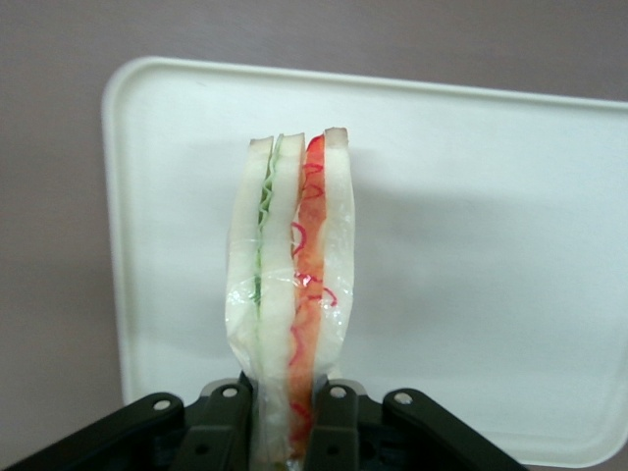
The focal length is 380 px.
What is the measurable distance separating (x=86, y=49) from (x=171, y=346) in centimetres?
20.1

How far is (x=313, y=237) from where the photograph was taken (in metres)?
0.132

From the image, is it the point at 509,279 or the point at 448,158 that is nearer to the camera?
the point at 448,158

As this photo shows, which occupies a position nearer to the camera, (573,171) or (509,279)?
(573,171)

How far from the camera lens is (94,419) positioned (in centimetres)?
30.0

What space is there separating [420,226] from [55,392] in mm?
302

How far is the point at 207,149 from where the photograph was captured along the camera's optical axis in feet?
0.781

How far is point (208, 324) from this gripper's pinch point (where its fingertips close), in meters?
0.129

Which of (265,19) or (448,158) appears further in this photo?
(448,158)

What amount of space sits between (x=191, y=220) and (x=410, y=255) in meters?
0.148

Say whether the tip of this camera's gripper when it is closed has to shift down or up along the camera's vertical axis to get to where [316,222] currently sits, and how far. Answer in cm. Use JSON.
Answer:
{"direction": "up", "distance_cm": 5.9}

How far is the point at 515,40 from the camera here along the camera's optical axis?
0.713 ft

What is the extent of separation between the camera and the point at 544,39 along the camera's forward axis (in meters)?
0.217

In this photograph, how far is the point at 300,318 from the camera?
122mm

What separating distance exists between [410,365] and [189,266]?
0.175 meters

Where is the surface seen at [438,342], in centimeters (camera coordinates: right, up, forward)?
(8.8, -7.4, 27.5)

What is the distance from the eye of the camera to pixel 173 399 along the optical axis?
0.114 metres

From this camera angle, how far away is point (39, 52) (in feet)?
0.734

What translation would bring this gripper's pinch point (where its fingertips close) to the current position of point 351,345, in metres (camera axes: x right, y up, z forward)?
(0.038, -0.024, 0.113)

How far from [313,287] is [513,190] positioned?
0.586 feet

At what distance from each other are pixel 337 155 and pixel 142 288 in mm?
187

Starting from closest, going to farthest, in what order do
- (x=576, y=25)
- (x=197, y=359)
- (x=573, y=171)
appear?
(x=576, y=25)
(x=573, y=171)
(x=197, y=359)

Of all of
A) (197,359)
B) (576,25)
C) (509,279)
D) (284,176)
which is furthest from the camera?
(197,359)

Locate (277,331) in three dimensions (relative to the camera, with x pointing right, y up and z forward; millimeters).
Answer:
(-13, -29, 121)

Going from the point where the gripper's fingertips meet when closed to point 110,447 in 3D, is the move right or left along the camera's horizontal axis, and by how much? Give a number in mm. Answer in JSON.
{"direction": "left", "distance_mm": 40}

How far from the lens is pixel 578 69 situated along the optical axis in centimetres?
22.1

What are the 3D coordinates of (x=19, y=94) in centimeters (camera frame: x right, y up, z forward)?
(-18.1, 8.9, 23.1)
